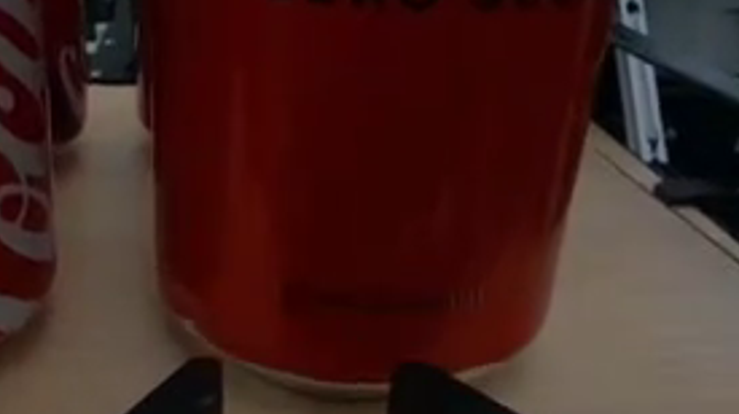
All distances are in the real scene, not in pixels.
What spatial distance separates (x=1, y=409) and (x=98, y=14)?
23.35 inches

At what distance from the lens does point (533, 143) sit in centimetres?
12.0

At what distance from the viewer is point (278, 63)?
0.109 meters

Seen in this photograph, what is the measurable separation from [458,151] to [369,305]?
2.4 cm

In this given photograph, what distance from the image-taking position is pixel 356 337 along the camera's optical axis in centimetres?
12.3

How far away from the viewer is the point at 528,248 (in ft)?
0.421

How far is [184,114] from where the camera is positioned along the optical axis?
12.0 cm

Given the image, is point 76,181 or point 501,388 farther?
point 76,181

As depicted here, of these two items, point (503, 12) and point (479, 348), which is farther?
point (479, 348)

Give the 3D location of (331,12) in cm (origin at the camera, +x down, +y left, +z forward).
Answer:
(-2.3, 0.5, 10.5)

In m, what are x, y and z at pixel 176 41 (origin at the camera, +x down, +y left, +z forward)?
(-0.022, 0.027, 0.117)

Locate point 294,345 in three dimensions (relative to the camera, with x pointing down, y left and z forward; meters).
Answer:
(0.020, 0.011, 0.124)

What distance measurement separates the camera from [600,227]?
8.33 inches

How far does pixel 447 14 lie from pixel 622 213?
0.127 m

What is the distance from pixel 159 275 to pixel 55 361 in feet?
0.074

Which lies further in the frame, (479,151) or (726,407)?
(726,407)

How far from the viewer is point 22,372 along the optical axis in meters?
0.132

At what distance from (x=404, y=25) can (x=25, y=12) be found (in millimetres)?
55

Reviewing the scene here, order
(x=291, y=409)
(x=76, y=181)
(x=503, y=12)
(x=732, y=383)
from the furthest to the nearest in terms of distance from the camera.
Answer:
(x=76, y=181) > (x=732, y=383) > (x=291, y=409) > (x=503, y=12)

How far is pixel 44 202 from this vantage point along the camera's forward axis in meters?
0.134

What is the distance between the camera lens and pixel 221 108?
11.5cm

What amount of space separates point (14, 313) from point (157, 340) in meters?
0.026

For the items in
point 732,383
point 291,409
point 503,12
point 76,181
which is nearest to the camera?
point 503,12
